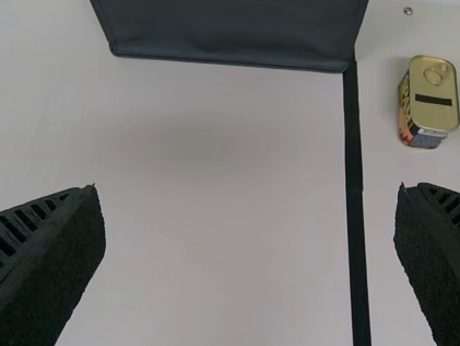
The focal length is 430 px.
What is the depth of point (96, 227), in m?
0.110
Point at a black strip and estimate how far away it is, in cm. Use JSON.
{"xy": [351, 101], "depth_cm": 52.6}
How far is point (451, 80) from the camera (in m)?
0.493
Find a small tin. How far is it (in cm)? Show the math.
Position in the image: (428, 106)
Edge pixels: (429, 56), (429, 148)
Size in the image = 148 - 56 = 92 px
Physical size: about 10.9 cm
Distance = focal length * physical size / size in the image = 430 * 10.9 / 92 = 50.9 cm
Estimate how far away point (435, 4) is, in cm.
60.9
